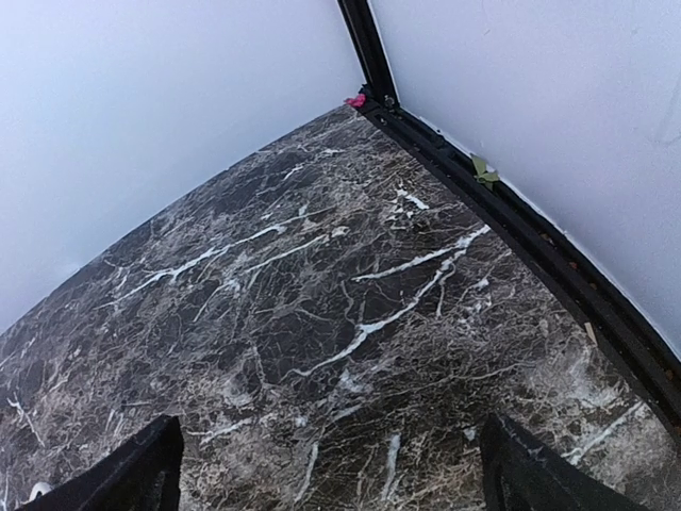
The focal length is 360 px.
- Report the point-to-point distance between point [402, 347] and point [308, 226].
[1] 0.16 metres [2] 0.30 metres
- 1
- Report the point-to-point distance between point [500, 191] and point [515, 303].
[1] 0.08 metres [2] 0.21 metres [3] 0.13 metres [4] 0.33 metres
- 3
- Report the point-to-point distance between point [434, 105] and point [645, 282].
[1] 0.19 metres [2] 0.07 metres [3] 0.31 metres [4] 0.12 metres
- 3
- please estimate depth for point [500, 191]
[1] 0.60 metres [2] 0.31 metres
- 2
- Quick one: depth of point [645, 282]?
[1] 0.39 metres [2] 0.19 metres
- 2
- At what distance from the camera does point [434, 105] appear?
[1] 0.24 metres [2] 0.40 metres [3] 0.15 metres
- 2
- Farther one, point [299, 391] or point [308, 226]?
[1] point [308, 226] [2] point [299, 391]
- 1
